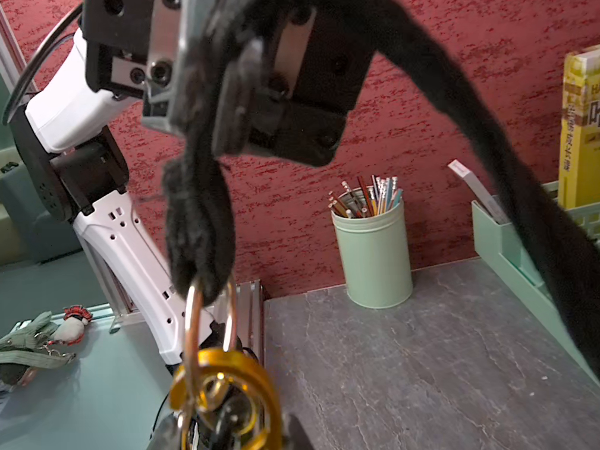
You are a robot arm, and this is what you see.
the point at (360, 314) or the point at (24, 142) farther away	The point at (360, 314)
the point at (500, 361) or the point at (200, 289) farther away	The point at (500, 361)
the point at (358, 249) or the point at (462, 246) farther away	The point at (462, 246)
estimated depth of the point at (452, 159)	736 mm
